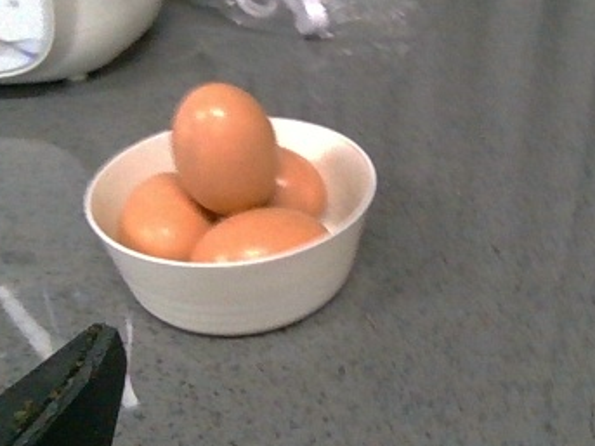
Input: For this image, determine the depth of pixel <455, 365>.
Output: 257 mm or so.
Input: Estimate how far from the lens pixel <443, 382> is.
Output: Looks like 250 mm.
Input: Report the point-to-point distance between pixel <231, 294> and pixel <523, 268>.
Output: 134 mm or so.
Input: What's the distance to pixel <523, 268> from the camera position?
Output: 303 mm.
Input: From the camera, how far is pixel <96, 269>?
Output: Depth: 318 mm.
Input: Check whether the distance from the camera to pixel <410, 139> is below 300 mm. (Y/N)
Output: N
